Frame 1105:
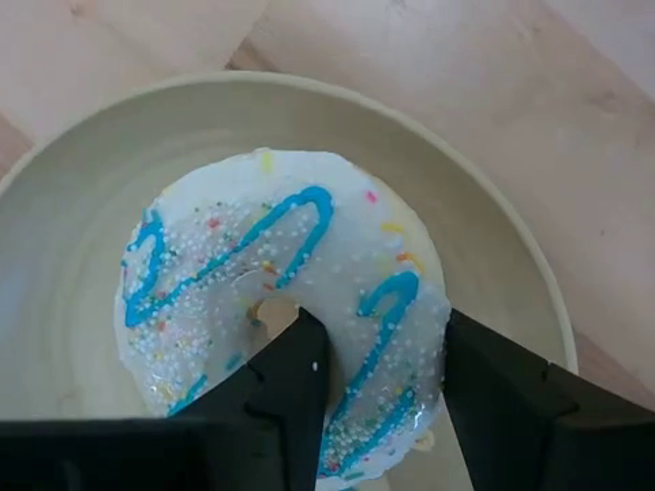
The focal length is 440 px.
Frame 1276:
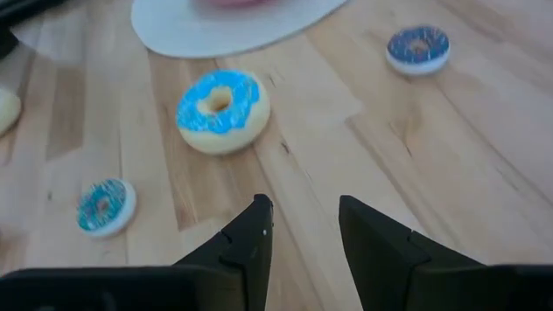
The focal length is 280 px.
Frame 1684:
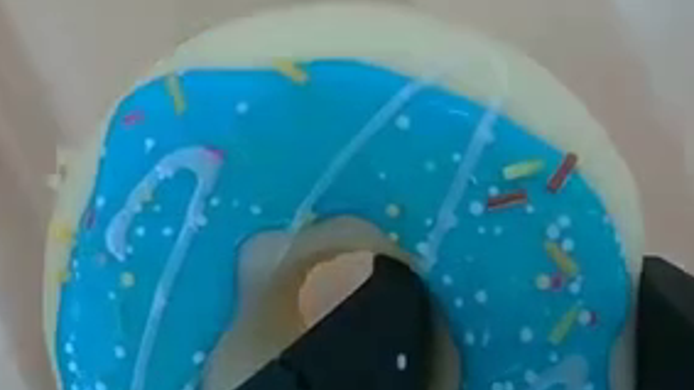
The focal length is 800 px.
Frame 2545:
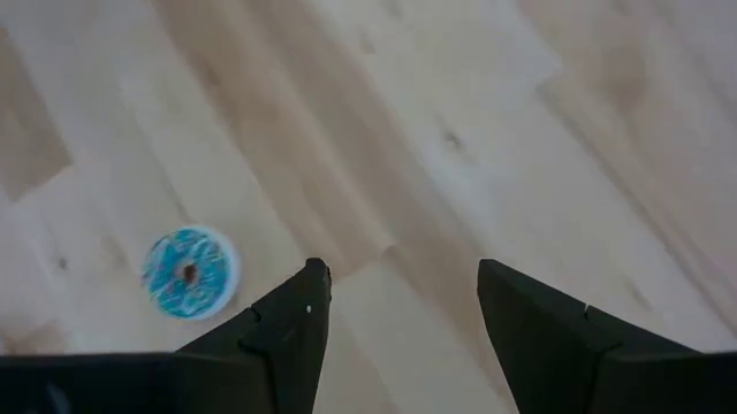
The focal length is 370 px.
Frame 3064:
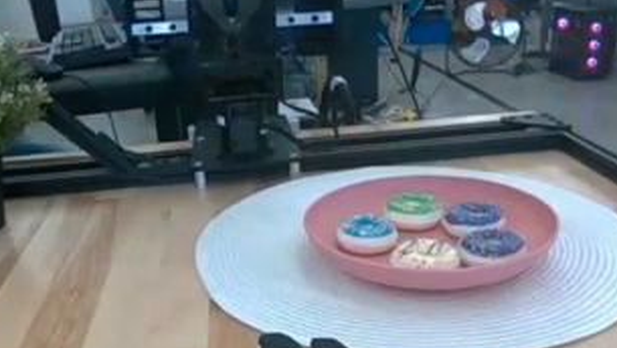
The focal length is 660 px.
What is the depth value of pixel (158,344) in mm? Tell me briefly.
In camera coordinates, pixel (158,344) has a depth of 429 mm.
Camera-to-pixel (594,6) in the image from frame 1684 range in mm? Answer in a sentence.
The picture puts pixel (594,6) in the image from frame 1684 at a depth of 181 mm.
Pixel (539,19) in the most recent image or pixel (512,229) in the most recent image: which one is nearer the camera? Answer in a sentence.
The nearer to the camera, of pixel (539,19) in the most recent image and pixel (512,229) in the most recent image, is pixel (512,229) in the most recent image.
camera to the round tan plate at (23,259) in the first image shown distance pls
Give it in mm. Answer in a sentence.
The distance from the camera to the round tan plate at (23,259) in the first image shown is 164 mm.
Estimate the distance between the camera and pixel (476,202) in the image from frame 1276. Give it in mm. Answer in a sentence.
Pixel (476,202) in the image from frame 1276 sits 174 mm from the camera.
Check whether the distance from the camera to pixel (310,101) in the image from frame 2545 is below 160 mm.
no
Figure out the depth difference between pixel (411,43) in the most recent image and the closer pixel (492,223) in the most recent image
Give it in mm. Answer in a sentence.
Pixel (411,43) in the most recent image sits deeper in the scene than pixel (492,223) in the most recent image, by 3426 mm.
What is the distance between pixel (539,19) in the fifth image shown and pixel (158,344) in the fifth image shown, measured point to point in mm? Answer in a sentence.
In the real scene, pixel (539,19) in the fifth image shown and pixel (158,344) in the fifth image shown are separated by 4037 mm, point to point.
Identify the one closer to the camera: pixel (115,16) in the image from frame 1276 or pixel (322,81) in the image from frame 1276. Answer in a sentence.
In the depth comparison of pixel (115,16) in the image from frame 1276 and pixel (322,81) in the image from frame 1276, the closer one is pixel (322,81) in the image from frame 1276.
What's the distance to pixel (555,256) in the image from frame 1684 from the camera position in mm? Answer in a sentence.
The distance from the camera to pixel (555,256) in the image from frame 1684 is 92 mm.
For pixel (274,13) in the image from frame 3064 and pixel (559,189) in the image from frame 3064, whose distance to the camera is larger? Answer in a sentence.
Comparing pixel (274,13) in the image from frame 3064 with pixel (559,189) in the image from frame 3064, the object at greater depth is pixel (559,189) in the image from frame 3064.
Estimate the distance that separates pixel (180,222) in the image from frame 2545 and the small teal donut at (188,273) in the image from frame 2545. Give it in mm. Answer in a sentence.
distance from pixel (180,222) in the image from frame 2545 to the small teal donut at (188,273) in the image from frame 2545 is roughly 36 mm
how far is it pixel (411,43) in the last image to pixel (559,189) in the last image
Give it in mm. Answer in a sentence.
The segment joining pixel (411,43) in the last image and pixel (559,189) in the last image has a length of 3397 mm.
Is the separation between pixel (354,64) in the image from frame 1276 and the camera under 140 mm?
no
